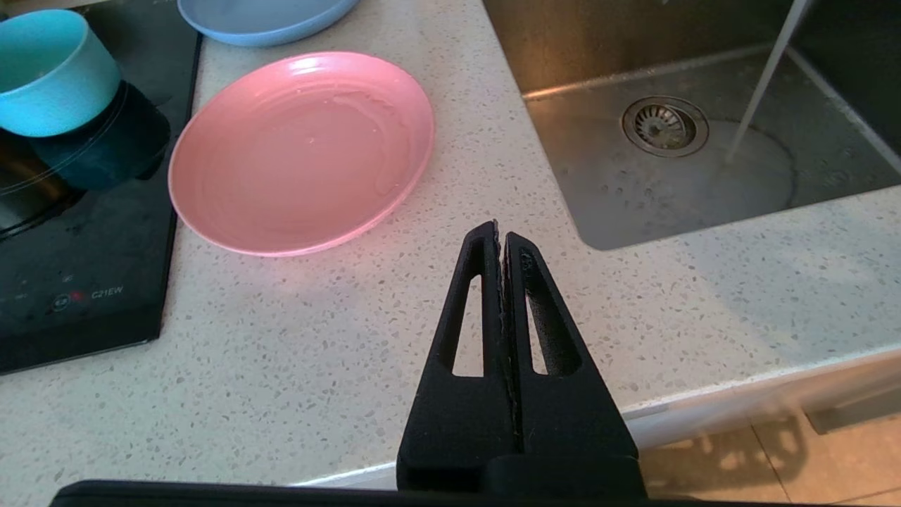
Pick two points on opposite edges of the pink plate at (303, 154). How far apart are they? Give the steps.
Physical size ≈ 19.8 cm
Opposite edges: (178, 214), (427, 96)
Size in pixels = √((427 - 178)² + (214 - 96)²) = 276 px
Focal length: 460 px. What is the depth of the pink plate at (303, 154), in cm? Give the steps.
Distance = focal length · physical size / size in pixels = 460 · 19.8 / 276 = 33.0 cm
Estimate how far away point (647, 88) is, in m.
0.660
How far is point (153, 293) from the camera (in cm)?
31.5
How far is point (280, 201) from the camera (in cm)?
34.0
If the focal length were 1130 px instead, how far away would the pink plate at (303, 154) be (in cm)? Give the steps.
Distance = focal length · physical size / size in pixels = 1130 · 19.8 / 276 = 81.1 cm
